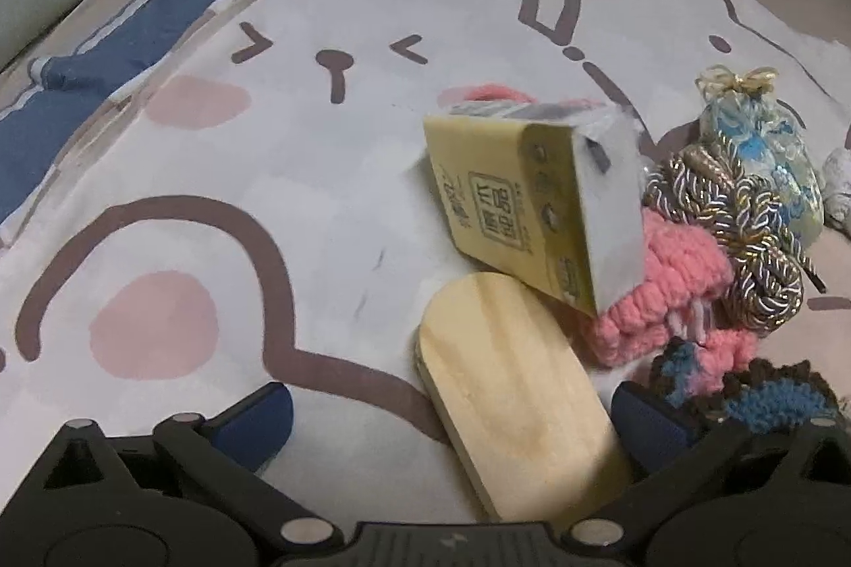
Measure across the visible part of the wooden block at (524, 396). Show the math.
Real span ≈ 4.3 cm
Edge pixels: (449, 434), (583, 368)
Span in pixels = √((583 − 449)² + (434 − 368)²) = 149 px
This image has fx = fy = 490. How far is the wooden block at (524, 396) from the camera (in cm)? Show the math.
Distance = focal length × real span / span in pixels = 490 × 4.3 / 149 = 14.1 cm
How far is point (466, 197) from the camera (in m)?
0.16
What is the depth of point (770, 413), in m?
0.11
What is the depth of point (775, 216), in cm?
16.6
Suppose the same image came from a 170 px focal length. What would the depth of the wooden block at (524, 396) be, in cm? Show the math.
Distance = focal length × real span / span in pixels = 170 × 4.3 / 149 = 4.9 cm
